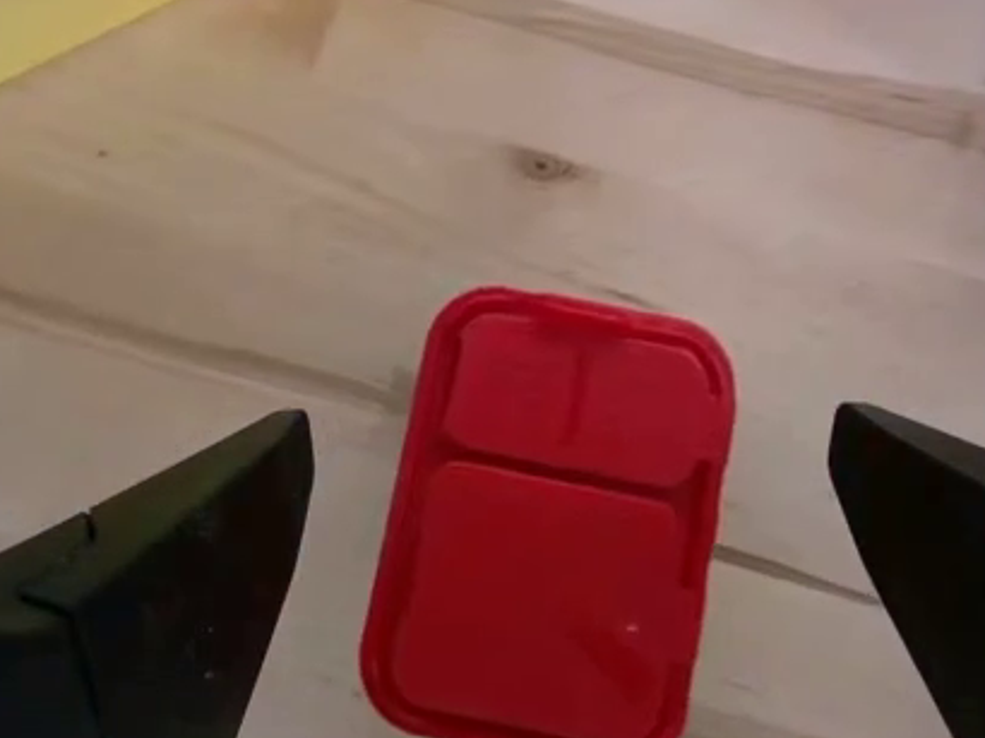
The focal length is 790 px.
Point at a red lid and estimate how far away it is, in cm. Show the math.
Location: (534, 619)
Edges: (395, 499), (709, 554)
Apparent size = sqrt((709 - 395)^2 + (554 - 499)^2) = 319 px
True size: about 4.6 cm
Distance from the camera = focal length * true size / apparent size = 790 * 4.6 / 319 = 11.4 cm
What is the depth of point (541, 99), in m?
0.210
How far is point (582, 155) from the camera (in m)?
0.208
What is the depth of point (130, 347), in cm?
19.9
